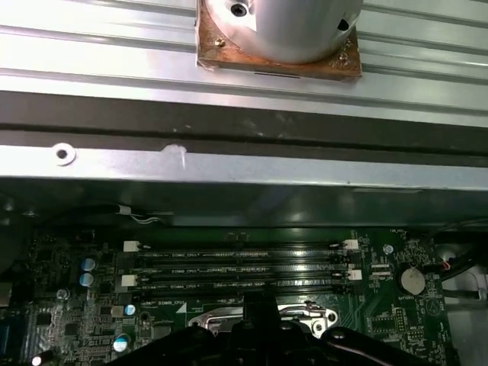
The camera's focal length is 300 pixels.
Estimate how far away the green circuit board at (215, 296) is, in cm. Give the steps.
Physical size ≈ 28.7 cm
Opposite edges: (33, 296), (442, 296)
Size in the image = 442 − 33 = 409 px
Depth = focal length × physical size / size in the image = 300 × 28.7 / 409 = 21.1 cm
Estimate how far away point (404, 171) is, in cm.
7.7
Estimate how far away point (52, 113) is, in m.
0.06
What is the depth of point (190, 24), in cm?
27.7
